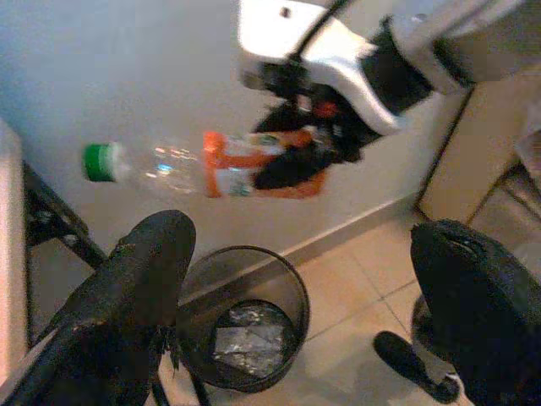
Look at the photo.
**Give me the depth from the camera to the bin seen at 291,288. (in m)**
0.841

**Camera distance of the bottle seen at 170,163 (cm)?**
25.1

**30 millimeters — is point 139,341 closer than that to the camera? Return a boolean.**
false

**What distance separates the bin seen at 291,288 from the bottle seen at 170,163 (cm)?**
64.7

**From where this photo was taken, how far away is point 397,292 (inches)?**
34.4

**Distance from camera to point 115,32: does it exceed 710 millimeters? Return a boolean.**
false

